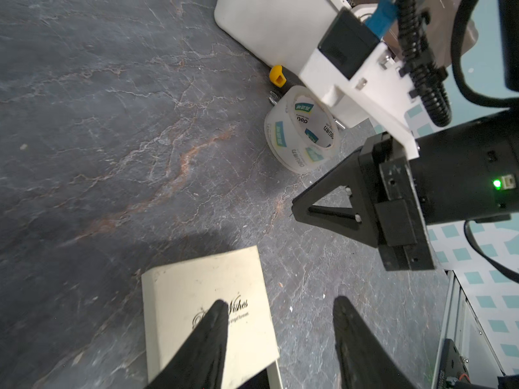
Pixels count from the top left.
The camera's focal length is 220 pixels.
the tape roll sideways correction: Right by 1.2 inches.
the tape roll along-axis offset from the jaw tips: 7.8 inches.
